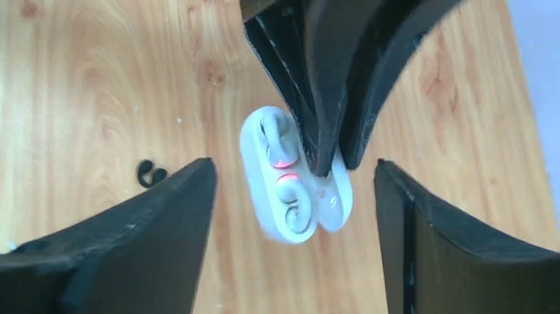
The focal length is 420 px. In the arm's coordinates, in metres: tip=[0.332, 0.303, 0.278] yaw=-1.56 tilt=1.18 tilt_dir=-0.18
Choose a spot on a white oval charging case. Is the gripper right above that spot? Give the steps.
White oval charging case: pixel (303, 200)
Where the gripper would land: (248, 185)
Error right in the image ≈ 0.024 m
Error up in the image ≈ -0.007 m
Image right, in the arm's axes = (cos(yaw), sin(yaw)) = (cos(-1.56), sin(-1.56)) = (0.011, -1.000)
Image up, in the arm's axes = (-sin(yaw), cos(yaw)) = (1.000, 0.011)
Move = error right * image right + error up * image up = 0.024 * (0.011, -1.000) + (-0.007) * (1.000, 0.011) = (-0.007, -0.024) m
New position = tip + move = (0.332, 0.303) + (-0.007, -0.024) = (0.325, 0.279) m
Distance to move = sqrt((-0.007)^2 + (-0.024)^2) = 0.025 m
Lined up (within 0.02 m)? 0.025 >= 0.02, so no
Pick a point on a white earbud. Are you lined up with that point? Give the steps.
White earbud: pixel (283, 152)
Where the gripper would land: (248, 185)
Error right in the image ≈ 0.014 m
Error up in the image ≈ 0.015 m
Image right, in the arm's axes = (cos(yaw), sin(yaw)) = (cos(-1.56), sin(-1.56)) = (0.011, -1.000)
Image up, in the arm's axes = (-sin(yaw), cos(yaw)) = (1.000, 0.011)
Move = error right * image right + error up * image up = 0.014 * (0.011, -1.000) + 0.015 * (1.000, 0.011) = (0.015, -0.014) m
New position = tip + move = (0.332, 0.303) + (0.015, -0.014) = (0.347, 0.289) m
Distance to move = sqrt(0.015^2 + (-0.014)^2) = 0.021 m
Lined up (within 0.02 m)? 0.021 >= 0.02, so no
